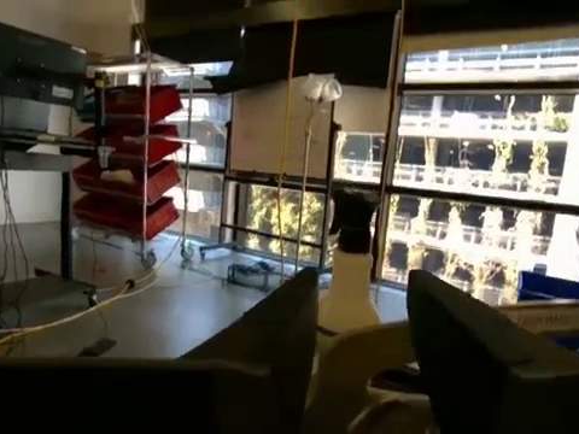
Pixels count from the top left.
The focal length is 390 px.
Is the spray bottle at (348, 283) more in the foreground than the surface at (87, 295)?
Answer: yep
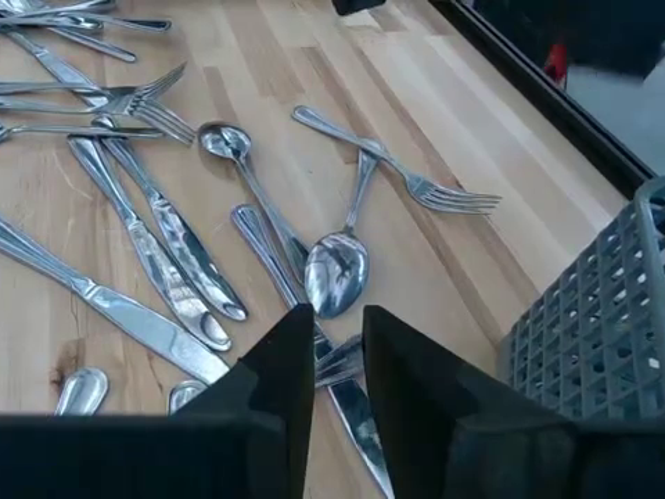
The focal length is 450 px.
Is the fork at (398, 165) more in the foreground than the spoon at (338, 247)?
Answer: nope
